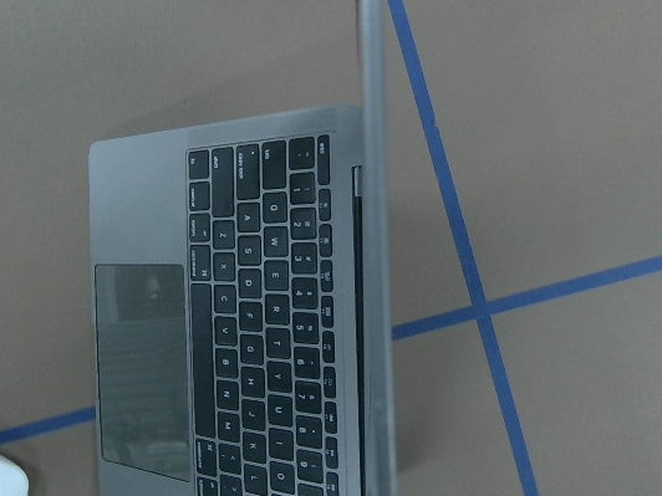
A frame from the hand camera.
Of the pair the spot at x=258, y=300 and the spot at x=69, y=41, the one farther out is the spot at x=69, y=41.
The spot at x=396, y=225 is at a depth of 40 cm.
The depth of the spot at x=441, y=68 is 40 cm.
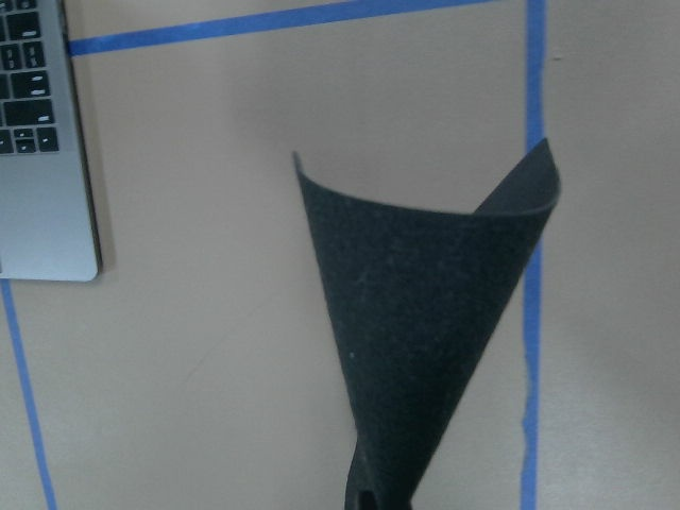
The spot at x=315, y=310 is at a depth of 33 cm.
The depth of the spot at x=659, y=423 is 29 cm.
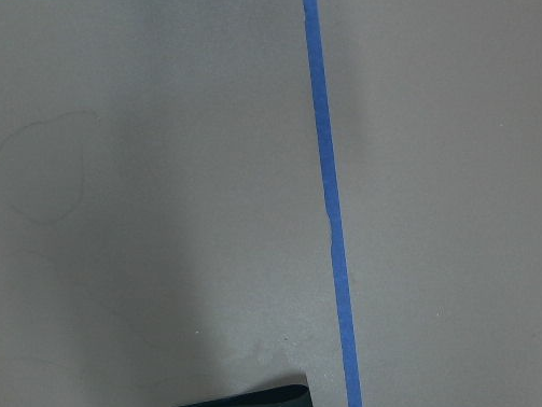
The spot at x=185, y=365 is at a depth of 35 cm.
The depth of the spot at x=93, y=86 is 34 cm.
